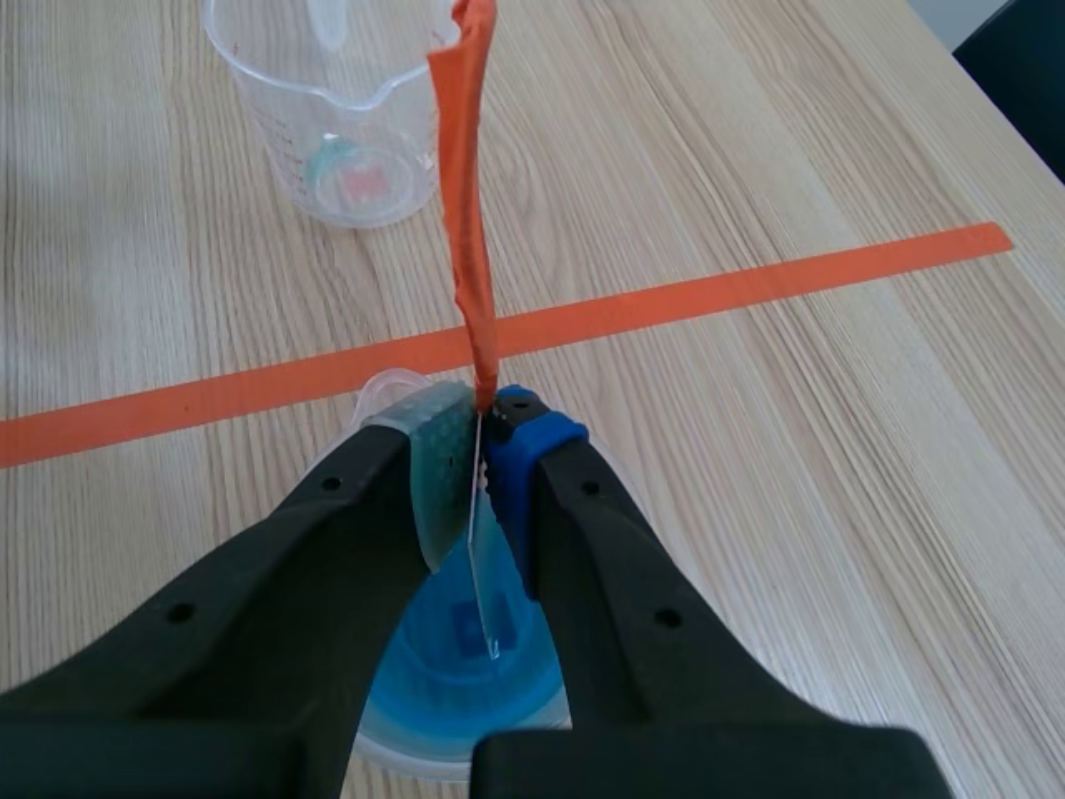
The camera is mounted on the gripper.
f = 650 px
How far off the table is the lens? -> It's 25.2cm up.
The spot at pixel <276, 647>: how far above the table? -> Its height is 17.4cm.
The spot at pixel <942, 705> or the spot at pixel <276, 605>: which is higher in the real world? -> The spot at pixel <276, 605> is higher.
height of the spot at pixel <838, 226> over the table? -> Its height is 0.0cm.
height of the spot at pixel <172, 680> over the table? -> Its height is 18.8cm.
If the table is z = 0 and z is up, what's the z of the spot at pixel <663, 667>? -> Its height is 18.9cm.
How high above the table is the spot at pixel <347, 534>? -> It's 16.7cm up.
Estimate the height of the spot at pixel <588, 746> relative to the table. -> It's 20.2cm up.
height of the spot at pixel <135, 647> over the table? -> It's 18.5cm up.
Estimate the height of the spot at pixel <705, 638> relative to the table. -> Its height is 18.7cm.
